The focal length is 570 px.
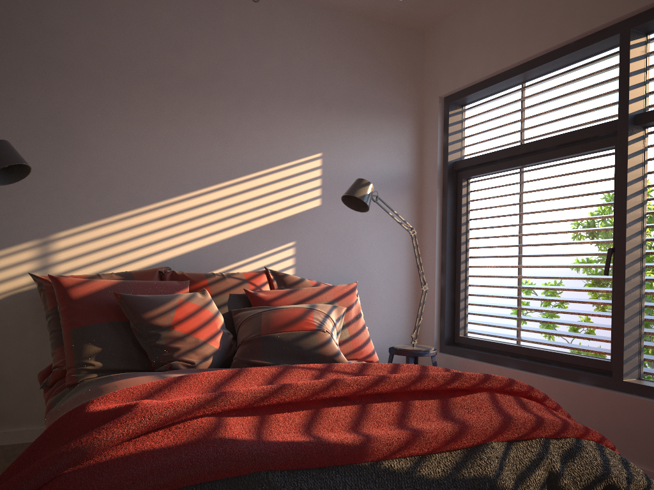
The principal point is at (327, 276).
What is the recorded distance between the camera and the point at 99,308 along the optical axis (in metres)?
2.81

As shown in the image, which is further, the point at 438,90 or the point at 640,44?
the point at 438,90

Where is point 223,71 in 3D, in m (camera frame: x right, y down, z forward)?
(-0.69, -1.35, 3.73)

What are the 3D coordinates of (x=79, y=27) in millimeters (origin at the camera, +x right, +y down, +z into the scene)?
(-1467, -1477, 3351)

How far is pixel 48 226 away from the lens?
10.8 ft

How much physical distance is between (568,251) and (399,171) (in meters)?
1.46

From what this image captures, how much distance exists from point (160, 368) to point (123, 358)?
211 mm

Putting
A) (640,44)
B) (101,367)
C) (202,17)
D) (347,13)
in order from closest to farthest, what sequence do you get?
(101,367), (640,44), (202,17), (347,13)

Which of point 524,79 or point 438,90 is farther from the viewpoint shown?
point 438,90

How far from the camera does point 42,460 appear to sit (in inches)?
59.4

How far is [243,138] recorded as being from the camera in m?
3.80

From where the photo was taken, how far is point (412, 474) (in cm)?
171

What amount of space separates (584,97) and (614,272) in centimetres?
105

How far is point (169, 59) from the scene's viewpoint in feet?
11.8

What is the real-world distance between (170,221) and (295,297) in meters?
0.96

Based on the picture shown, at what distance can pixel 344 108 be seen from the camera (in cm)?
414

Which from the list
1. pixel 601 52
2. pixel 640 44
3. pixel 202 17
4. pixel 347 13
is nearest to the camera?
pixel 640 44

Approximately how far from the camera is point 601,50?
3.20 metres

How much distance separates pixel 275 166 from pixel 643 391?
2589mm

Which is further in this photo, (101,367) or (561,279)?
(561,279)

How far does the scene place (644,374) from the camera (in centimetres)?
296

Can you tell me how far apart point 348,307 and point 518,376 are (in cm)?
115

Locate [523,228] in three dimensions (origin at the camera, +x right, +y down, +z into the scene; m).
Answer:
(1.29, -0.31, 3.72)
